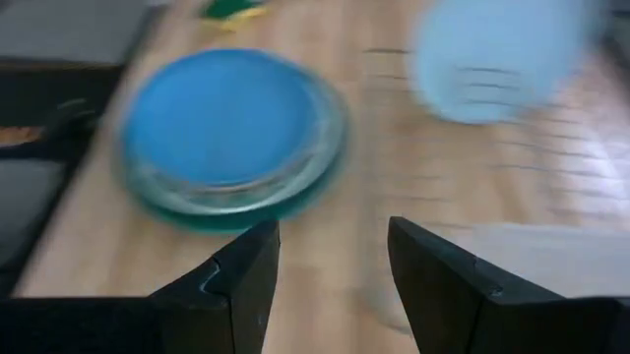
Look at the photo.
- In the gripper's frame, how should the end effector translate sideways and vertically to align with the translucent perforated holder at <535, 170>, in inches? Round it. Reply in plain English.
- You'd move 10 in to the right and 3 in down.
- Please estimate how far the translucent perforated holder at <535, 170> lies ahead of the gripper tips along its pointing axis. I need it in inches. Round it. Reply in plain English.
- Still 10 in.
